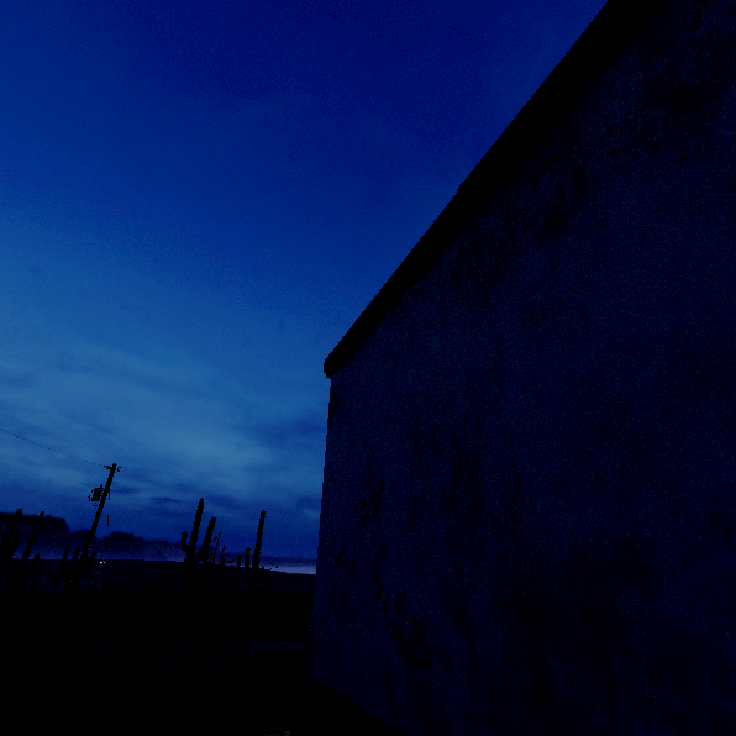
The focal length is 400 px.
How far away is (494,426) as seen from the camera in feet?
7.18

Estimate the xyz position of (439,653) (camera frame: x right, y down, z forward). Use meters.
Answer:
(0.40, 1.59, 2.19)

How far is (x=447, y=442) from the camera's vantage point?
256 centimetres

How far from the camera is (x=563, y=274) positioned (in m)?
1.97

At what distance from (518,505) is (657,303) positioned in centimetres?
108

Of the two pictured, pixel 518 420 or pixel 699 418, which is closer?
pixel 699 418

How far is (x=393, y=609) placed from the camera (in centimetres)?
270

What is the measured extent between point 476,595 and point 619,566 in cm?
84

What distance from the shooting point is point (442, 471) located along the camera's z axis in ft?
8.33

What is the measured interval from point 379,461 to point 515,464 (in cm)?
158

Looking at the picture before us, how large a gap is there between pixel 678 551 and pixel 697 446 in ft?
1.14

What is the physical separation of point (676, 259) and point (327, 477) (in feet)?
12.5

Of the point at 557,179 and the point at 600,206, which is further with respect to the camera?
the point at 557,179

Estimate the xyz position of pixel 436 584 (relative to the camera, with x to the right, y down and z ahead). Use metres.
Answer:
(0.42, 1.29, 2.34)

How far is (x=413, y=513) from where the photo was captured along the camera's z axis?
2743mm

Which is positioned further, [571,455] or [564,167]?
[564,167]

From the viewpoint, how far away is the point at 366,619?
118 inches

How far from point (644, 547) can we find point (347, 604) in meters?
2.66

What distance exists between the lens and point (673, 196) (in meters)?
1.54

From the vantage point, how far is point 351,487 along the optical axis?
3.83m

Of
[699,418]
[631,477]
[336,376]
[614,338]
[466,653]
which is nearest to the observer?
[699,418]

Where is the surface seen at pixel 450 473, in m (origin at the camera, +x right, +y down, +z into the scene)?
(0.52, 0.66, 2.46)

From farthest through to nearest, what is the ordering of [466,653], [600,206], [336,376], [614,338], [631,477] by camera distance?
[336,376] → [466,653] → [600,206] → [614,338] → [631,477]
